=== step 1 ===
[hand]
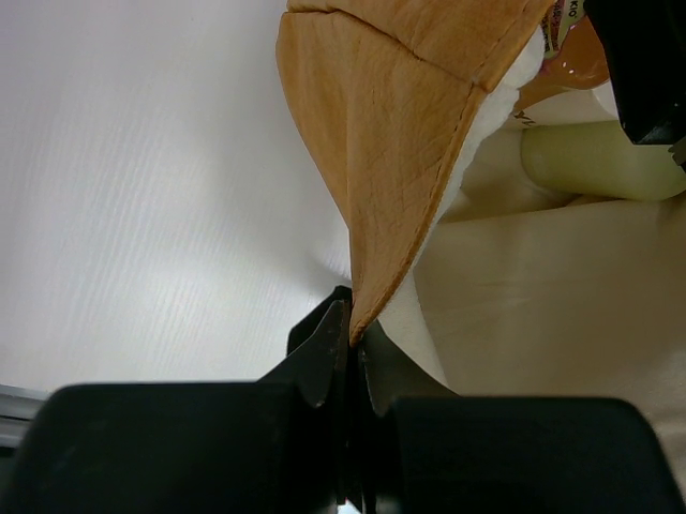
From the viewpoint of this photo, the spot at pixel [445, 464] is 1.2 inches away.
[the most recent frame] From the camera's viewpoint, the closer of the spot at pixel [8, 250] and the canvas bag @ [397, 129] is the canvas bag @ [397, 129].
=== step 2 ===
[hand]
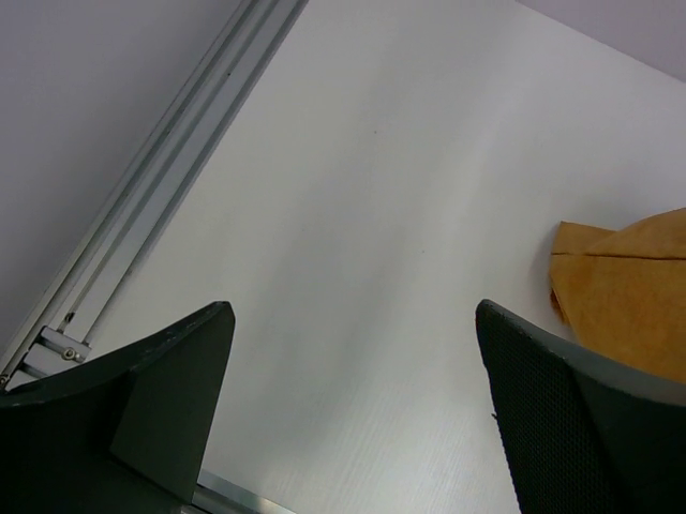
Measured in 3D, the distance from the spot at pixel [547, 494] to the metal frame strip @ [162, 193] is 18.8 inches.
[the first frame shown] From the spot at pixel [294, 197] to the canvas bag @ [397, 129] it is 9.0 inches.
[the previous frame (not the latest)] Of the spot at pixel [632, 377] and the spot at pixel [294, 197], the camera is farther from the spot at pixel [294, 197].
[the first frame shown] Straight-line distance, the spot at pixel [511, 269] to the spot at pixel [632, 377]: 3.7 inches.
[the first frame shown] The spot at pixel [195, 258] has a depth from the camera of 12.8 inches.
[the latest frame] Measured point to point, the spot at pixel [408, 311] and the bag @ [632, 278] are 8.3 inches apart.
